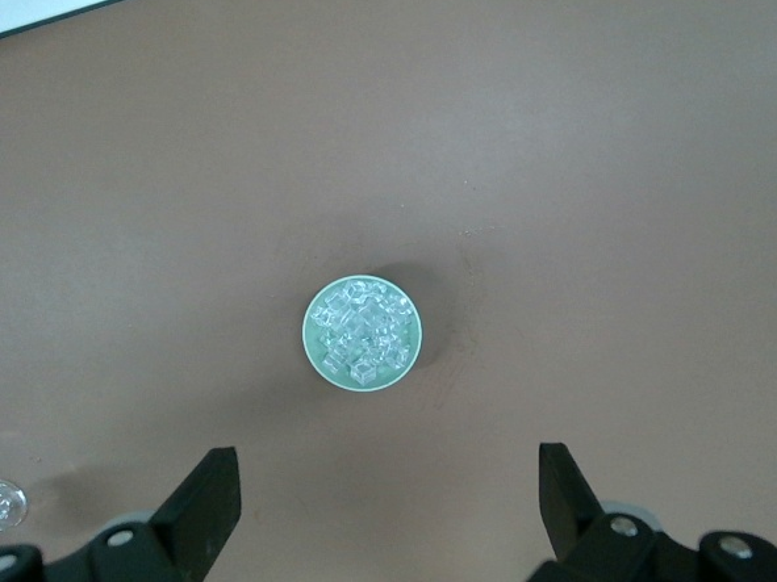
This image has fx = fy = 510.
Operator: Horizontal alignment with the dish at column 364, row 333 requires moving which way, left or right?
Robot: Left, no doubt.
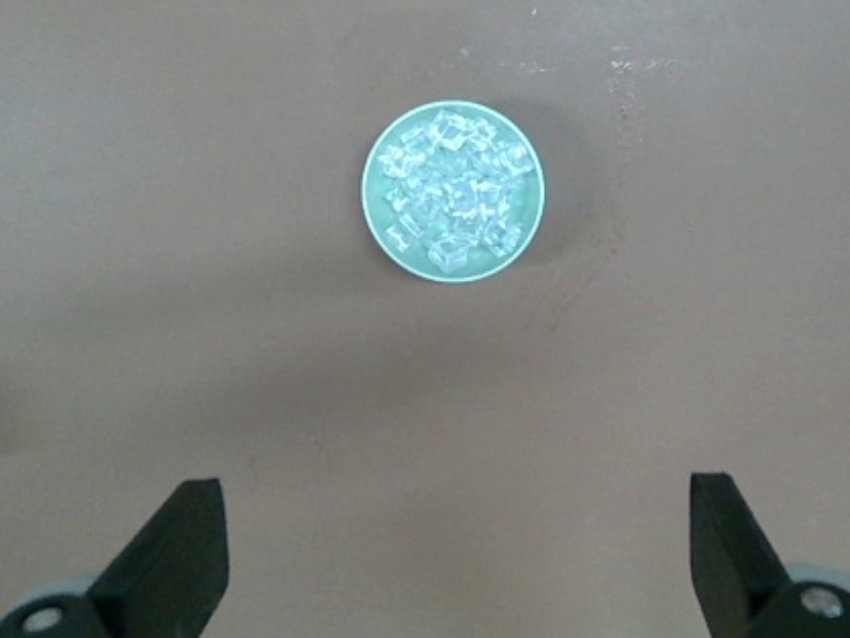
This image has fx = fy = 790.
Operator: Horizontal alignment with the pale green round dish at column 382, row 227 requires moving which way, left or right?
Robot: Left, no doubt.
